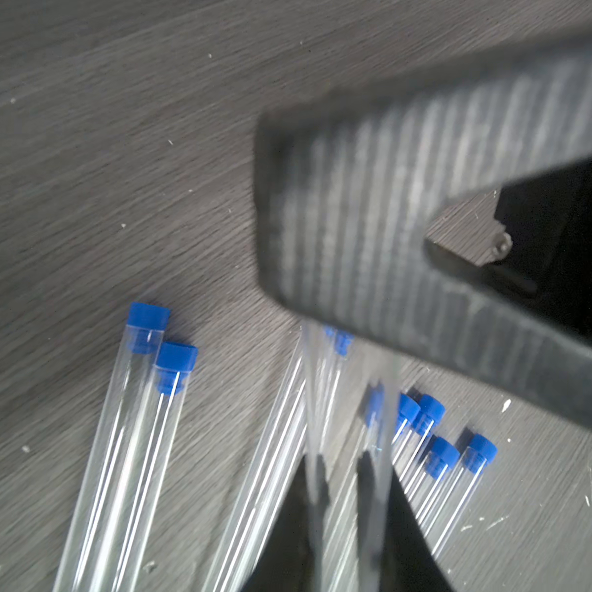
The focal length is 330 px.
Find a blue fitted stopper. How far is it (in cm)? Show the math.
Pixel: (443, 453)
Edges: (431, 475), (449, 443)
Span in pixels = √((449 - 431)² + (475 - 443)²) = 37 px
Actual span ≈ 2.2 cm
Depth = focal length · actual span / span in pixels = 330 · 2.2 / 37 = 19.6 cm
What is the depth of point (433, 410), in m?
0.198
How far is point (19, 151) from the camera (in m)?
0.140
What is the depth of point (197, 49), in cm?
17.1
